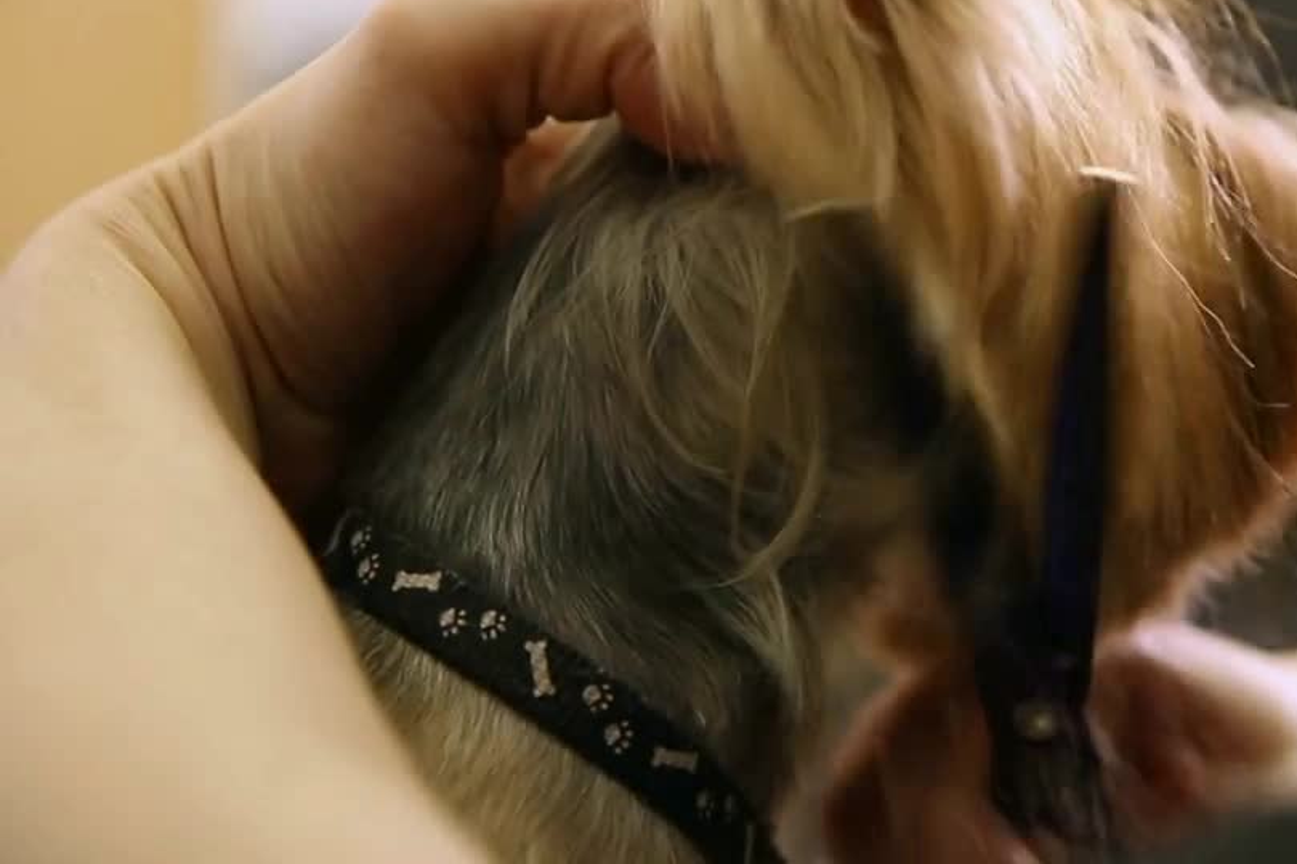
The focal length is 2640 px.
[request] Distance of pixel (985, 21) from the lens?
A. 18.7 cm
B. 38.6 cm
[reply] B
[request] Distance of the scissors from the lens?
A. 26.9 cm
B. 17.4 cm
C. 41.8 cm
[reply] C
[request] Work out how far pixel (985, 21) is from the scissors at pixel (1062, 593).
A. 28.7 cm
B. 16.4 cm
C. 9.4 cm
[reply] C
[request] How far into the scene is pixel (416, 432), counting from the camera?
A. 19.2 cm
B. 8.8 cm
C. 4.1 cm
D. 41.9 cm
[reply] D
[request] How far away does pixel (589, 488) sit from the point where this was shot?
A. 40.9 cm
B. 68.6 cm
C. 115.2 cm
[reply] A
[request] Give the depth of pixel (343, 201) relative to the camera.
A. 20.2 cm
B. 40.7 cm
[reply] B
